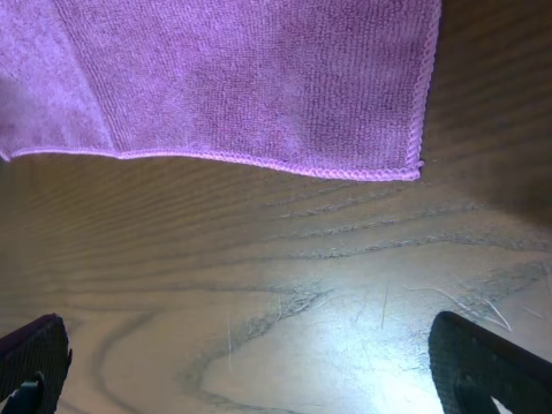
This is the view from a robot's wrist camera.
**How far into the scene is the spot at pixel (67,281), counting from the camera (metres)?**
About 0.262m

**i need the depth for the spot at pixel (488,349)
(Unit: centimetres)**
About 7.8cm

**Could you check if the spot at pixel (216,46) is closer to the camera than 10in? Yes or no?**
Yes

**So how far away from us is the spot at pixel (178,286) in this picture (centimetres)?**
About 20.9cm

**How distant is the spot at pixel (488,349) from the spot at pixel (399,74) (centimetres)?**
About 10.0cm

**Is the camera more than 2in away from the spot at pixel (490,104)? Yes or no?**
Yes

